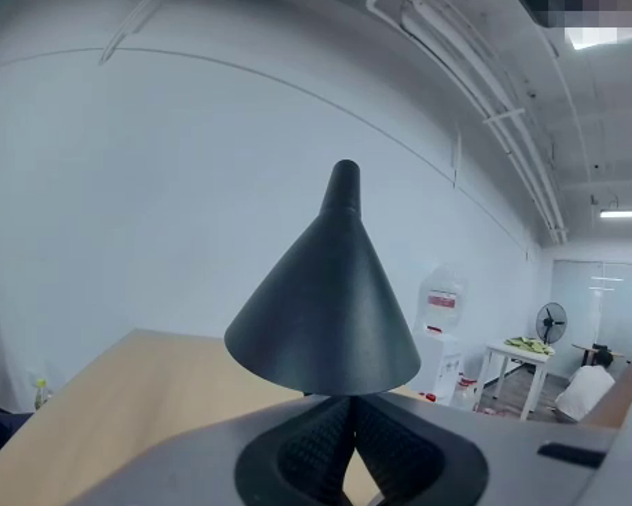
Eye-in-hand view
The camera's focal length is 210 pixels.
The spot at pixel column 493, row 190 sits 6.4 feet from the camera.
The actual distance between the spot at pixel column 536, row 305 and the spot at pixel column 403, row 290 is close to 13.6 feet.
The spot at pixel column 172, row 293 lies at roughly 2.7 feet from the camera.
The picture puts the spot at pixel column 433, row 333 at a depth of 3.9 feet.
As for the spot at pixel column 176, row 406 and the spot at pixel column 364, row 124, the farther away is the spot at pixel column 364, row 124.
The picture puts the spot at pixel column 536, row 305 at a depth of 8.9 feet.
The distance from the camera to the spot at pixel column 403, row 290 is 4.2 feet.
